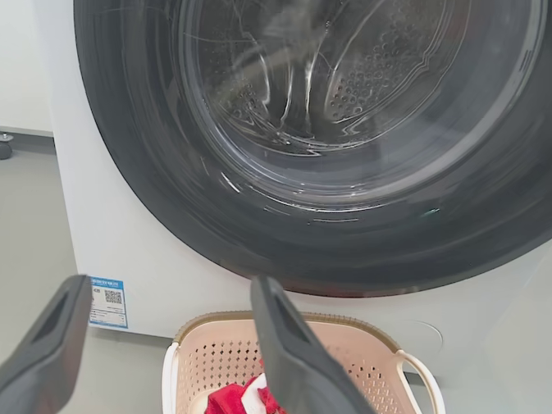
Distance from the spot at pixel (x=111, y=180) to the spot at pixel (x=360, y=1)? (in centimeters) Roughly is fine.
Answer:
31
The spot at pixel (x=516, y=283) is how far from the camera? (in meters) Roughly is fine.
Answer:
0.54
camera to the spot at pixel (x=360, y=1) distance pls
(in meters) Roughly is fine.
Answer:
0.42
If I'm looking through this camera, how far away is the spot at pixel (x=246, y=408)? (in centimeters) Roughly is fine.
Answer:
46
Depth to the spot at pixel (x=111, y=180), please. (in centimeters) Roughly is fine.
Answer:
45
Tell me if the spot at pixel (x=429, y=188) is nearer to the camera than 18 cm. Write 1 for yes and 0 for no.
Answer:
0
